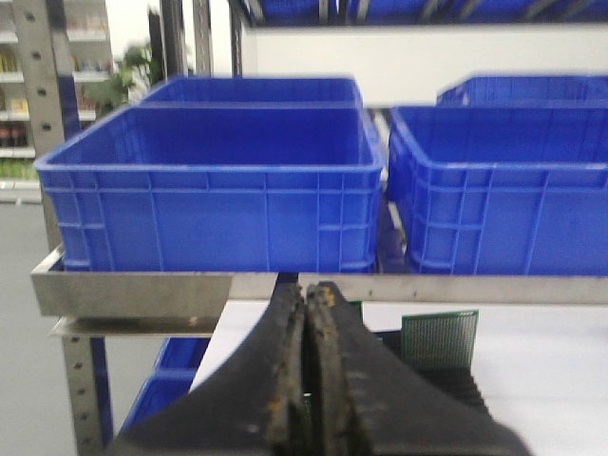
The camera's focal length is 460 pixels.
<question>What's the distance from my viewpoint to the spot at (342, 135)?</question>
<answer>It's about 83.4 cm away.</answer>
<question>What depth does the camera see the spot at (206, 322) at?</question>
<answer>About 62.9 cm from the camera.</answer>
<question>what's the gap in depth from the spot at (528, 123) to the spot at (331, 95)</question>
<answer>Around 29.2 cm, I think.</answer>
